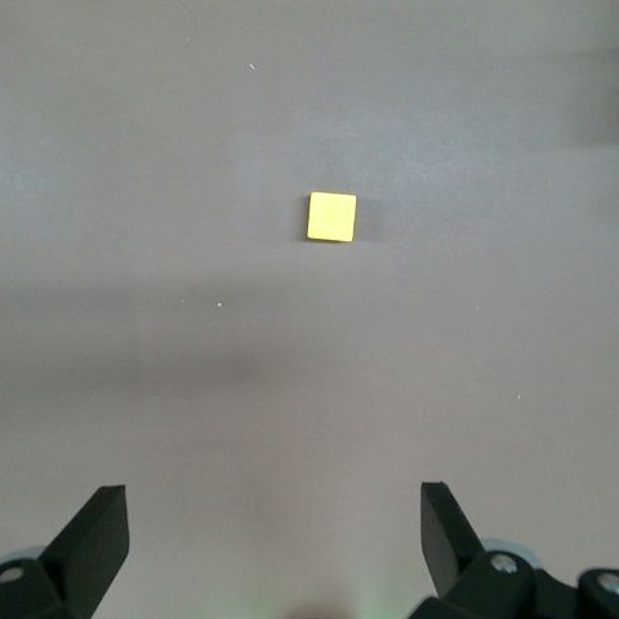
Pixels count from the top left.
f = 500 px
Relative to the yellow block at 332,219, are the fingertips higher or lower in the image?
lower
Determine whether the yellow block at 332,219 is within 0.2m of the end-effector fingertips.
no
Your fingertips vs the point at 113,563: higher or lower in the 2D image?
higher
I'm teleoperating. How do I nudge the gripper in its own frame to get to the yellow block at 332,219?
right: 0.042m, up: 0.115m, forward: 0.411m
